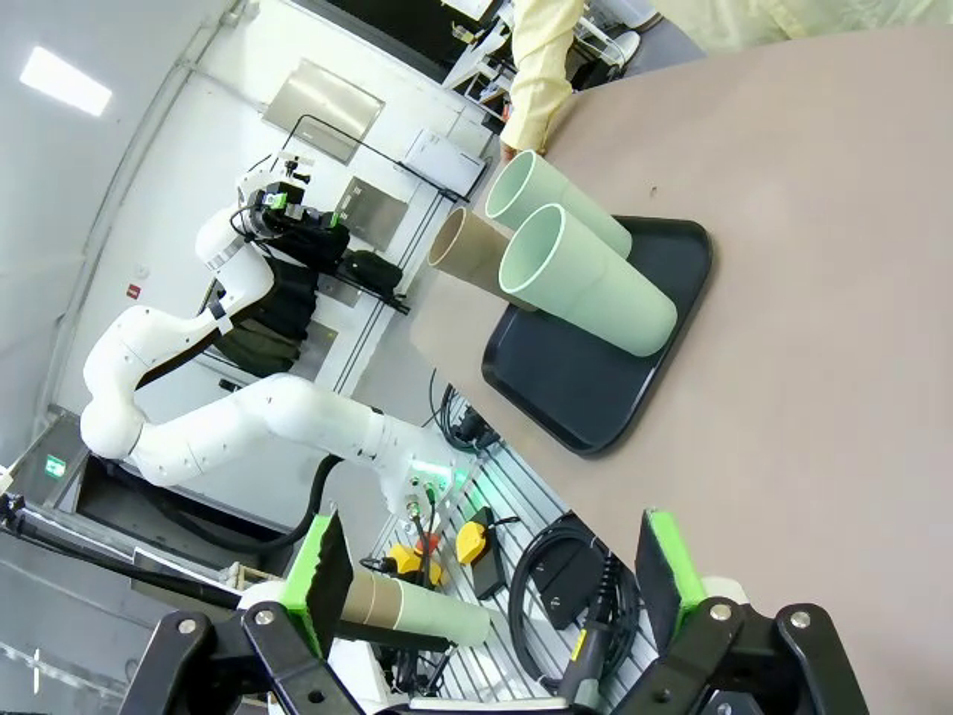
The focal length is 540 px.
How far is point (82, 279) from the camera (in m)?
3.281
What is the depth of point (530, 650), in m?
0.672
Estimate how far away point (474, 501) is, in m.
0.940
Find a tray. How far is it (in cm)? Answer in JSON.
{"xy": [596, 371], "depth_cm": 57.2}
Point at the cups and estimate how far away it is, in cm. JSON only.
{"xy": [590, 283], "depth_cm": 43.6}
